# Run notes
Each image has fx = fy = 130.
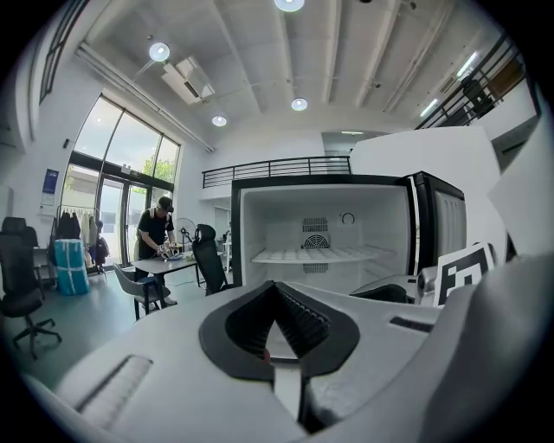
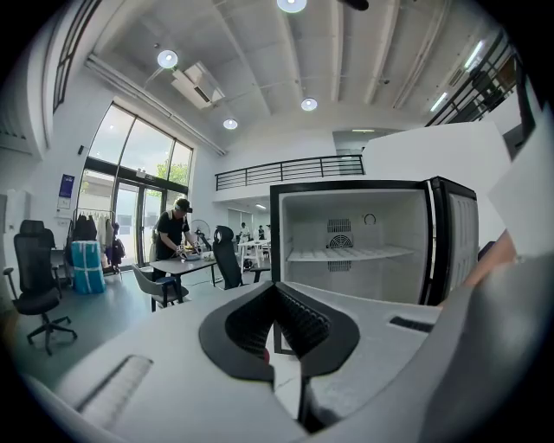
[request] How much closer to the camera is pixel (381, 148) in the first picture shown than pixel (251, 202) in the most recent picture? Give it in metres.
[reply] 2.84 meters
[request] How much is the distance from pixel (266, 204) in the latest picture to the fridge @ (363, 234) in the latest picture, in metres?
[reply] 5.23 meters
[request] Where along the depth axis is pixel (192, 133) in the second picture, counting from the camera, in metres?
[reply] 3.76 meters
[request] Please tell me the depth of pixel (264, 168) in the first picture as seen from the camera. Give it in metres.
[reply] 4.72 meters
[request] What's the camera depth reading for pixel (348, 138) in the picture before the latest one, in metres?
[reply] 4.26 meters
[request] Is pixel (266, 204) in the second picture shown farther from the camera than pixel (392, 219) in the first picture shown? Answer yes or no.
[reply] yes
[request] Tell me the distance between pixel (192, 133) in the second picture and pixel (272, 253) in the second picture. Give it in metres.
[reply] 5.57 meters
